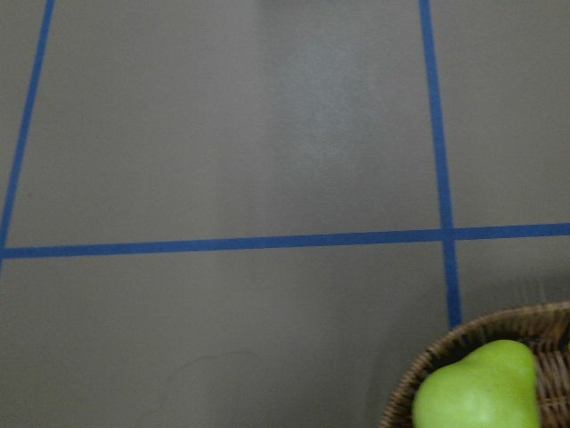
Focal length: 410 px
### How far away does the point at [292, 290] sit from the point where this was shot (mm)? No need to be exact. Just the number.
342

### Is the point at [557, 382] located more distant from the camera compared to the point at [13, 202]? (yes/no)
No.

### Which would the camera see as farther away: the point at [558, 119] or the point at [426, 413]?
point at [558, 119]

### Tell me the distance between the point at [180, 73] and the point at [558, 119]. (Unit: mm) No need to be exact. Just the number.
349

